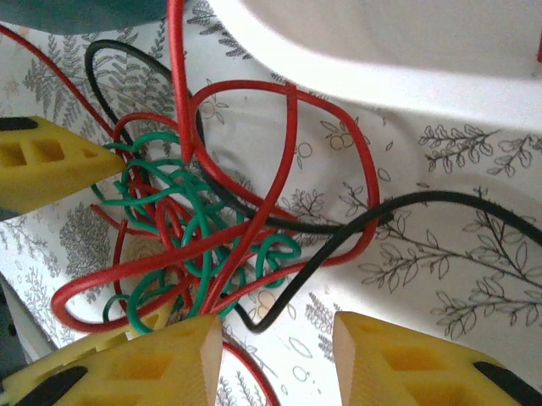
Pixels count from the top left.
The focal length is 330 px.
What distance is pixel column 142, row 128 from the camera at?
17.1 centimetres
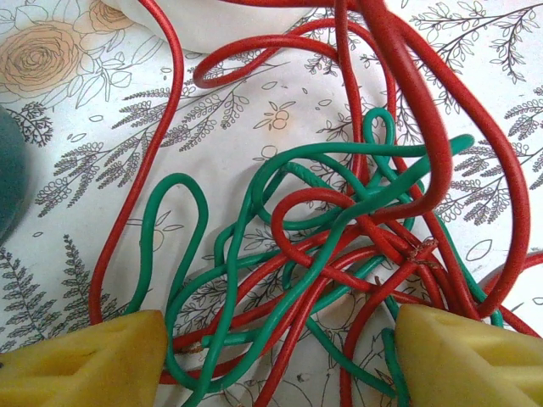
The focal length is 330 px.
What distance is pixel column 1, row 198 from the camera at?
10.2 centimetres
